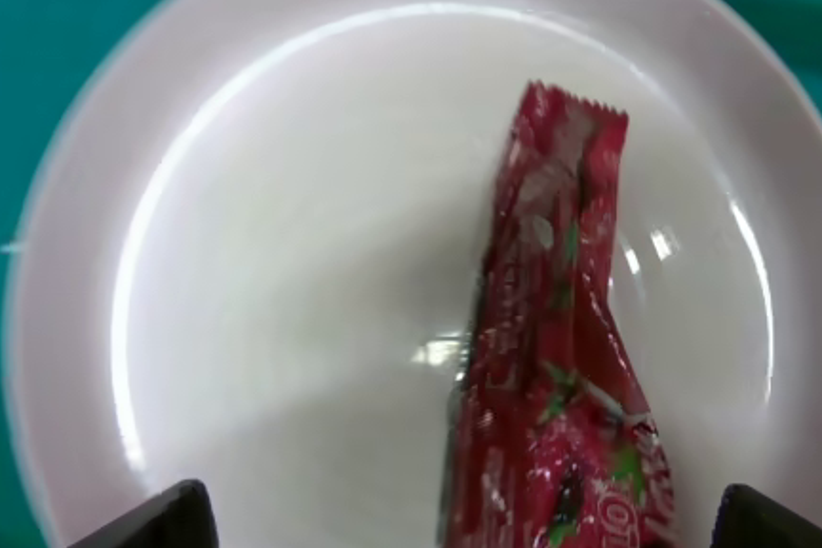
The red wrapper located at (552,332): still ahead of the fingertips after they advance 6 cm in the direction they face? No
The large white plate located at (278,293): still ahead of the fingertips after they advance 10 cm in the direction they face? No
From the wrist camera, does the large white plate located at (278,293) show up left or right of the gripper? Left, judging by the image.
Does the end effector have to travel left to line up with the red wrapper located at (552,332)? No
